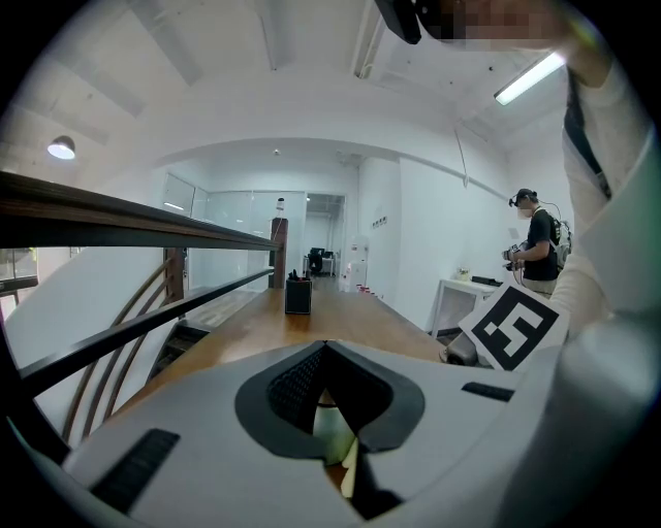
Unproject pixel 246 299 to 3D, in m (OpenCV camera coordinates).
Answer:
(-1.801, 0.751, 3.094)

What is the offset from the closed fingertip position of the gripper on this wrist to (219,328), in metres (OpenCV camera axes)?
(-0.316, 0.125, 0.256)

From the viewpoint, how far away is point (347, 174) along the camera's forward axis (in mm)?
3658

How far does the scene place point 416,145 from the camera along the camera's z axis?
5.229ft

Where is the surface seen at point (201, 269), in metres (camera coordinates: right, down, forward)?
(-3.372, 0.126, 3.445)

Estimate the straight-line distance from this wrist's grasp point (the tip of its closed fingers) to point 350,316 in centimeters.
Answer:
47.2

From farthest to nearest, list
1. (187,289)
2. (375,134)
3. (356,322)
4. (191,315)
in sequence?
(187,289) > (191,315) > (375,134) > (356,322)

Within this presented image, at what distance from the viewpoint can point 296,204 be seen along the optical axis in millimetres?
3604

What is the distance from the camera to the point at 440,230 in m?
1.741

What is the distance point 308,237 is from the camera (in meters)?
5.310

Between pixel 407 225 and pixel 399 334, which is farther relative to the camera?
pixel 407 225

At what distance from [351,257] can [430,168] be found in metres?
1.945

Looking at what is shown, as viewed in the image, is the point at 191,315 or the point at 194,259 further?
the point at 194,259

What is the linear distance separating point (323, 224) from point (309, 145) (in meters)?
3.681

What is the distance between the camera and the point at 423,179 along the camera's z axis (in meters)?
1.681

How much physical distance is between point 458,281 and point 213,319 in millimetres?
3569

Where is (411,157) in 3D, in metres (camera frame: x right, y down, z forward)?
(1.037, -1.373, 1.619)

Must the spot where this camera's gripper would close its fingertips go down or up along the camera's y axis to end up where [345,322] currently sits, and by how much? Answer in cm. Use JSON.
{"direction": "down", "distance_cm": 13.9}

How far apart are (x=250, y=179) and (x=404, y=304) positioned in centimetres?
420.0

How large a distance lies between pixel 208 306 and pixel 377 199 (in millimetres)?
3623

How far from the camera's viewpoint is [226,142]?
1400mm

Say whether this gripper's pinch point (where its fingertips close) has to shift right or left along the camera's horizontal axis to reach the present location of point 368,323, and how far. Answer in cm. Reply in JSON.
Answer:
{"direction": "right", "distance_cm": 12.2}

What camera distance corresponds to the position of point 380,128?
1.532 metres

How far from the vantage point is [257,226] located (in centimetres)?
353.5

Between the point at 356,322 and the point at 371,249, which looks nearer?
the point at 356,322

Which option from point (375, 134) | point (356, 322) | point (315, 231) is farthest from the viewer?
point (315, 231)

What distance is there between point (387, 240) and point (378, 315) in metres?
1.668
